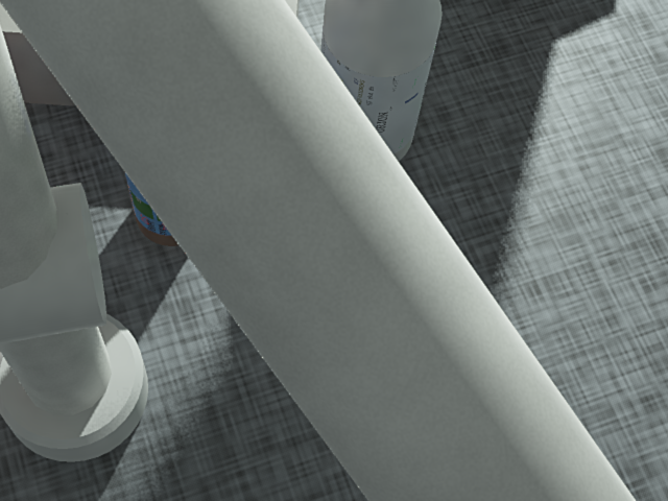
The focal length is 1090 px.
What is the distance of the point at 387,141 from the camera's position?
65.3cm

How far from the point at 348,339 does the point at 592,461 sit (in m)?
0.059

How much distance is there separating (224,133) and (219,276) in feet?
0.098

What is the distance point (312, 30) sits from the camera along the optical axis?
72.7 cm

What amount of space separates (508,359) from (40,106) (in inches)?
20.95

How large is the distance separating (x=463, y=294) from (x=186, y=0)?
7.8cm

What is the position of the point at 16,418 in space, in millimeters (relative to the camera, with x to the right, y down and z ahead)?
(-167, 88, 567)

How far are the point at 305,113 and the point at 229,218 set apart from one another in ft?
0.080

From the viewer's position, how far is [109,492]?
0.589 metres

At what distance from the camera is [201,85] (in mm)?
200

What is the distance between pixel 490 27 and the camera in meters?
0.736

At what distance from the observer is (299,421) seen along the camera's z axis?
61.2 centimetres

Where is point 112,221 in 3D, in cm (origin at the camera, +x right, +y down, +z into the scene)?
(-13.4, -1.7, 65.8)

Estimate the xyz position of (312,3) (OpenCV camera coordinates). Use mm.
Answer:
(-14, -167, 736)

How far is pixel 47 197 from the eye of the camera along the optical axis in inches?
16.39

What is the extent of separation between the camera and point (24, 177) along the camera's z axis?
0.391m

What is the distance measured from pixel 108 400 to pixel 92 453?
0.109 ft

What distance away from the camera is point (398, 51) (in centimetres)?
57.2
